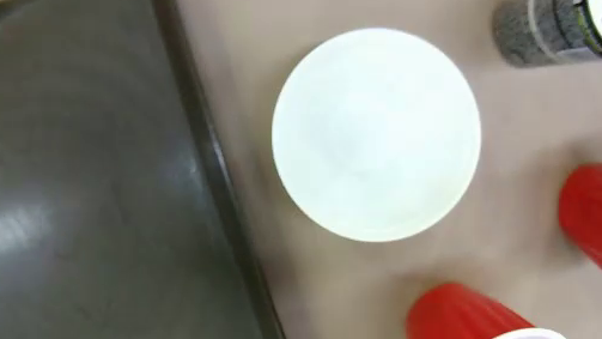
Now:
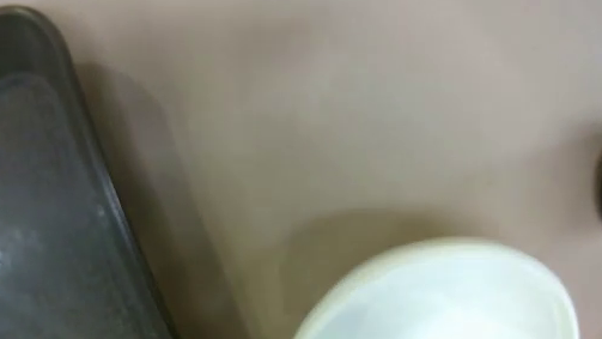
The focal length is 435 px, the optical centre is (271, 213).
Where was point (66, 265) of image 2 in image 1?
[132, 65]
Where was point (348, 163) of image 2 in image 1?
[310, 2]
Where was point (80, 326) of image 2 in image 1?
[135, 108]
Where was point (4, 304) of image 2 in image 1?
[81, 98]
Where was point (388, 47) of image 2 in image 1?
out of view
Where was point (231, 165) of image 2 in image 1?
[241, 2]
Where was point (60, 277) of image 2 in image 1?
[127, 73]
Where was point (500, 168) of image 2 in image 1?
[411, 10]
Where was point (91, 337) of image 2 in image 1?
[141, 115]
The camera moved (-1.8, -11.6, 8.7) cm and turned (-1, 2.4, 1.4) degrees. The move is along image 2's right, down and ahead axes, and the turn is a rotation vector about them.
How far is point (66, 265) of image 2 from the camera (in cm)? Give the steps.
In image 1: (132, 65)
Lens distortion: too large to triangulate
Depth ≈ 16.1 cm
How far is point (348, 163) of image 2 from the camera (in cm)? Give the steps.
In image 1: (310, 2)
Lens distortion: too large to triangulate
Depth ≈ 15.6 cm
